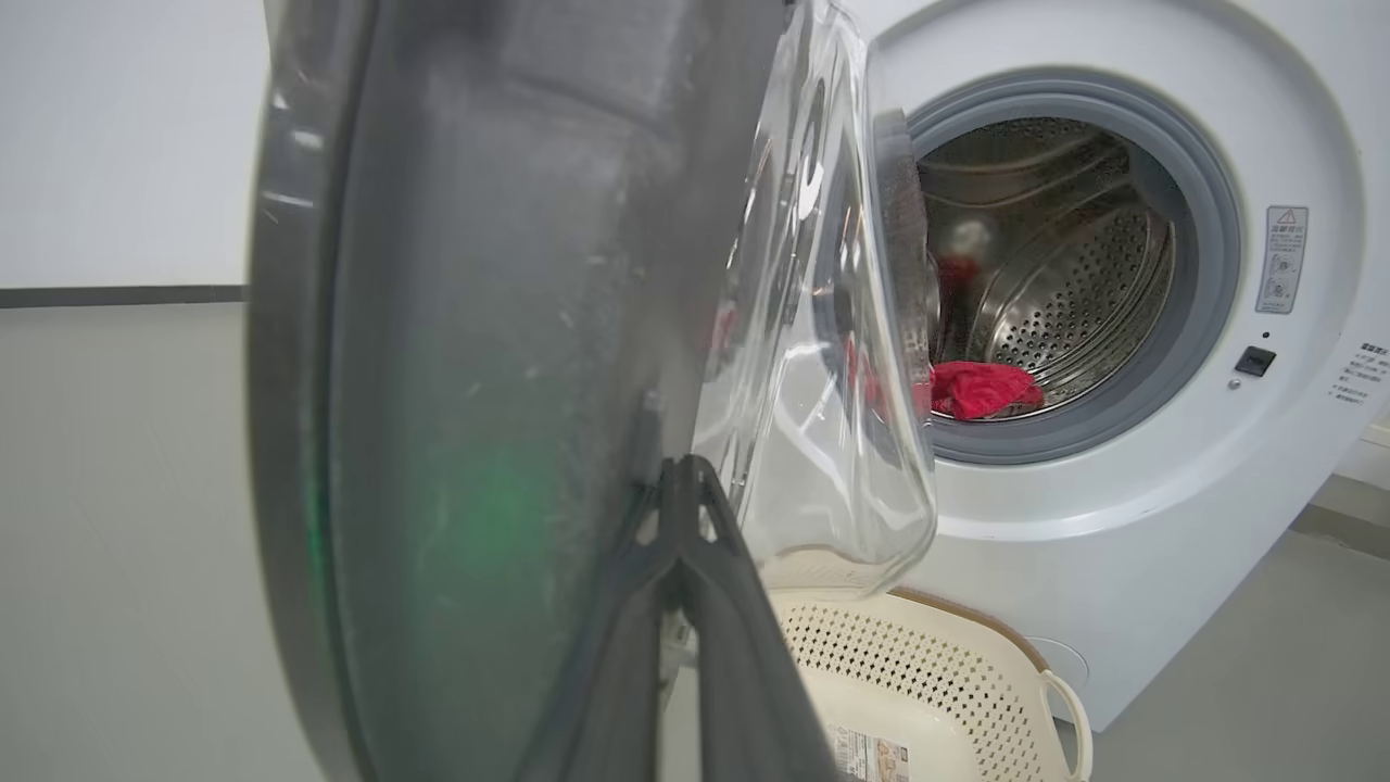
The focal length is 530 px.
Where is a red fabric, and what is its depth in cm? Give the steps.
Pixel: (977, 389)
Opposite edges: (987, 363), (987, 416)
Size in the image = 416 − 363 = 53 px
Real size ≈ 5.6 cm
Distance from the camera = focal length × real size / size in the image = 530 × 5.6 / 53 = 56.0 cm
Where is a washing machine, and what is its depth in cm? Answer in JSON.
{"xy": [1122, 492], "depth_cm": 47.9}
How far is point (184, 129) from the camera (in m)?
1.150
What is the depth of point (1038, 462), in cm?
49.8
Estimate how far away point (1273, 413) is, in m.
0.405
